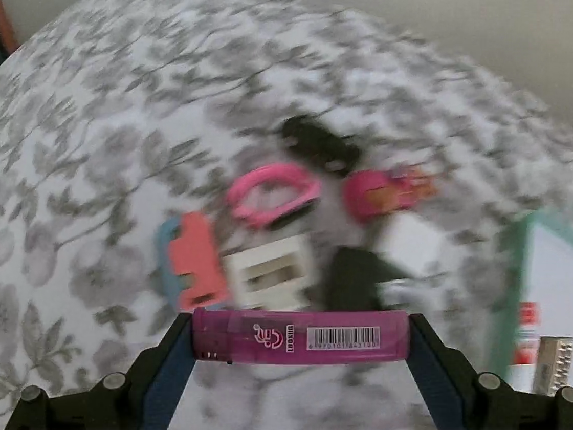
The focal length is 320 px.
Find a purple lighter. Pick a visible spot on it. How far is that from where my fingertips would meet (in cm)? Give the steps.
Where the fingertips would meet: pixel (298, 317), depth ≈ 13.1 cm
Purple lighter: pixel (236, 337), depth ≈ 10.6 cm
Ahead = object depth − fingertip depth = 10.6 − 13.1 = -2.5 cm
Right of the fingertips ≈ -2.2 cm
Down from the fingertips ≈ 0.1 cm
Distance = √(ahead² + right² + down²) = √((-2.5)² + (-2.2)² + 0.1²) = 3.3 cm
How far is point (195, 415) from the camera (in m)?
0.182
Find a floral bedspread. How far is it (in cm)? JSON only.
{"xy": [125, 117], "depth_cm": 27.9}
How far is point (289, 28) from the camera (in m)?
0.360
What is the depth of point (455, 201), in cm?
26.5
